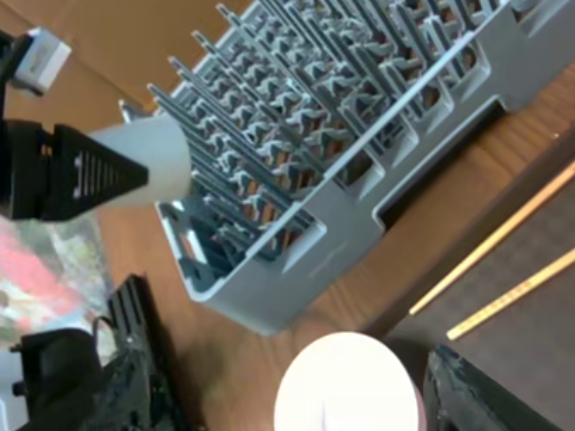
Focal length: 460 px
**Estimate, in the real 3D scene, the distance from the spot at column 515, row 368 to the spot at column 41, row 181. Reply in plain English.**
Straight-line distance, the spot at column 515, row 368 to the spot at column 41, row 181: 0.349 m.

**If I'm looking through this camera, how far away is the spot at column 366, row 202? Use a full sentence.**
Measured from the camera, the spot at column 366, row 202 is 0.403 m away.

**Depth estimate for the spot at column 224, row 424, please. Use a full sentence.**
By my estimate, the spot at column 224, row 424 is 0.453 m from the camera.

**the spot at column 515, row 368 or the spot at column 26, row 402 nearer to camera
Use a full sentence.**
When the spot at column 515, row 368 and the spot at column 26, row 402 are compared by distance to the camera, the closer is the spot at column 515, row 368.

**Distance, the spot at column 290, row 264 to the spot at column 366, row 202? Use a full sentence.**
Measured point to point, the spot at column 290, row 264 and the spot at column 366, row 202 are 0.087 m apart.

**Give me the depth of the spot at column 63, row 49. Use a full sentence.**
The distance from the camera to the spot at column 63, row 49 comes out to 0.316 m.

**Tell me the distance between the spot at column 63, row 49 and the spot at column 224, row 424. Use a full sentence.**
From the spot at column 63, row 49 to the spot at column 224, row 424 it is 0.366 m.

